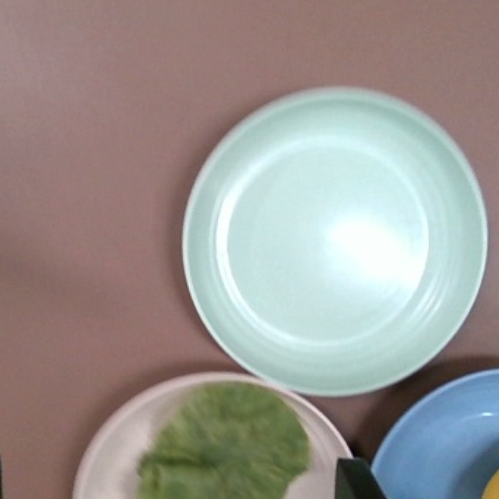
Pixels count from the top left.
will need to grip the pale green plate at pixel (x=335, y=243), how wide is it
[inches]
8

Kindly provide the distance between the pale green plate at pixel (x=335, y=243) and the blue plate at pixel (x=439, y=455). [inches]
7

